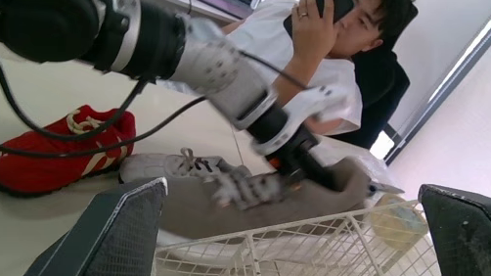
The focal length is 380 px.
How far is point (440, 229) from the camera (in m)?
0.093
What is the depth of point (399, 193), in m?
0.823
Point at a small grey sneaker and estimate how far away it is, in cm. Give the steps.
Location: (148, 164)
Edge pixels: (120, 167), (224, 160)
Size in the image = sqrt((224 - 120)^2 + (167 - 160)^2) = 104 px
Physical size: about 12.2 cm
Distance from the camera = focal length * physical size / size in the image = 380 * 12.2 / 104 = 44.6 cm
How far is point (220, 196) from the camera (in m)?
0.371
